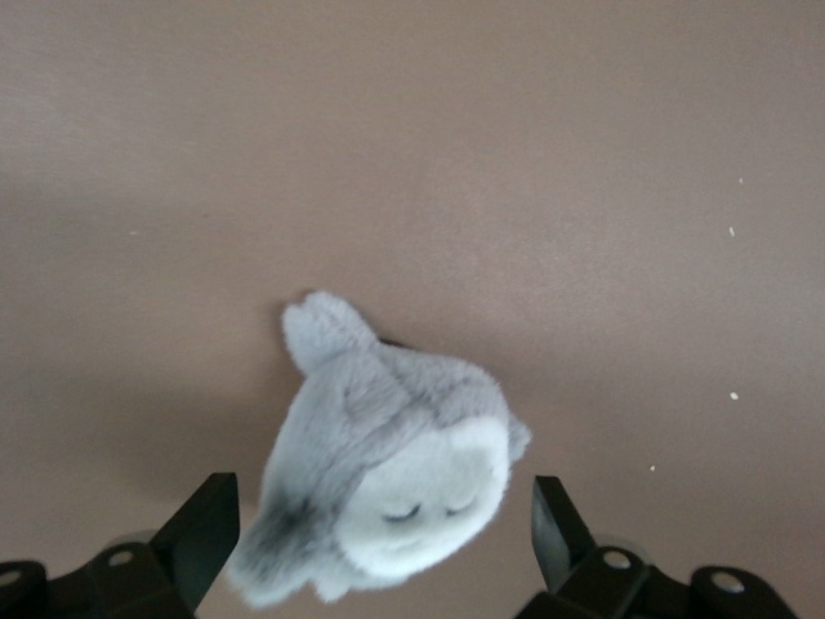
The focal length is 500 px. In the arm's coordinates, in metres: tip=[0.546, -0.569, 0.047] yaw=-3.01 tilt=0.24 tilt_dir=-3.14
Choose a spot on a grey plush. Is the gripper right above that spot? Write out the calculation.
Grey plush: at (387, 464)
Spot straight below the gripper: (385, 503)
Error right in the image ≈ 0.000 m
Error up in the image ≈ 0.015 m
Image right, in the arm's axes = (cos(yaw), sin(yaw)) = (cos(-3.01), sin(-3.01)) = (-0.991, -0.131)
Image up, in the arm's axes = (-sin(yaw), cos(yaw)) = (0.131, -0.991)
Move = error right × image right + error up × image up = 0.000 × (-0.991, -0.131) + 0.015 × (0.131, -0.991) = (0.002, -0.015) m
Target = tip + move = (0.546, -0.569) + (0.002, -0.015) = (0.548, -0.584) m
Distance to move = √(0.002² + (-0.015)²) = 0.015 m
Lined up (within 0.02 m)? 0.015 < 0.02, so yes
